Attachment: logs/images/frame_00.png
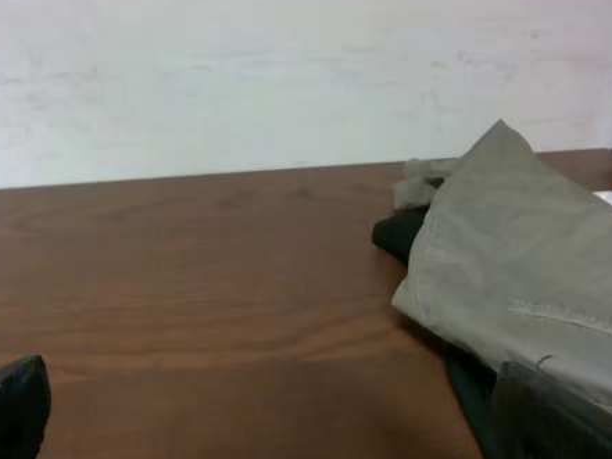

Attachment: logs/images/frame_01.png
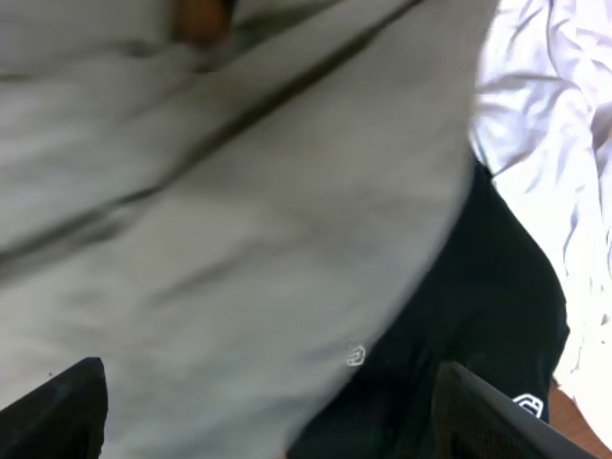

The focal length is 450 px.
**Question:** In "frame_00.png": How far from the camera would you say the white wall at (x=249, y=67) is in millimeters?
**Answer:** 546

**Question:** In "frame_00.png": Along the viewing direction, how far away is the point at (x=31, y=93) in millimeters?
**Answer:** 519

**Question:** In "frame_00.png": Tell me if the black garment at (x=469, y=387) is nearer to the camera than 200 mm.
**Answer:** no

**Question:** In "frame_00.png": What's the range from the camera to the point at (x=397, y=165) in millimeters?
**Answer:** 626

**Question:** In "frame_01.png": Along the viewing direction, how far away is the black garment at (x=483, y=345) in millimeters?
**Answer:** 298

